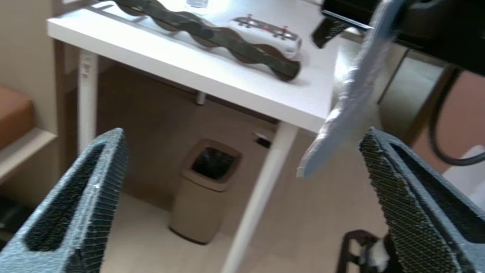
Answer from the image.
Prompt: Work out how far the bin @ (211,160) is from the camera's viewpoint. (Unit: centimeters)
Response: Close to 118.9 cm.

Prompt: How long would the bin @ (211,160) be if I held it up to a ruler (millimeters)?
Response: Around 346 mm, longest side.

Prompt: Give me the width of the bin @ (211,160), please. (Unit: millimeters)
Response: Looks like 147 mm.

